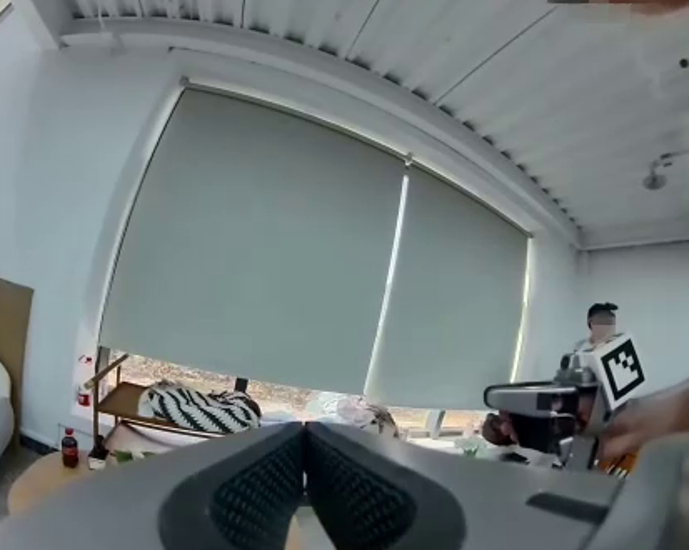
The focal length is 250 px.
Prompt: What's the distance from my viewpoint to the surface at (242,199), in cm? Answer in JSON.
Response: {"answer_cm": 142.1}

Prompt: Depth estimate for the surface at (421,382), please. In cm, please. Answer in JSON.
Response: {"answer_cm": 181.3}

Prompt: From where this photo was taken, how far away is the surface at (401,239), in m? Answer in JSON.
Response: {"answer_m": 1.837}

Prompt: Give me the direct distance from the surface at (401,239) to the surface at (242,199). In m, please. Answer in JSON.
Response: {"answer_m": 1.121}

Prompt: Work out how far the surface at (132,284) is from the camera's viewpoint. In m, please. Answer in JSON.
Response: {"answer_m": 1.125}

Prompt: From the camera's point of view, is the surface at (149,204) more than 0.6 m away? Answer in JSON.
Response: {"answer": true}

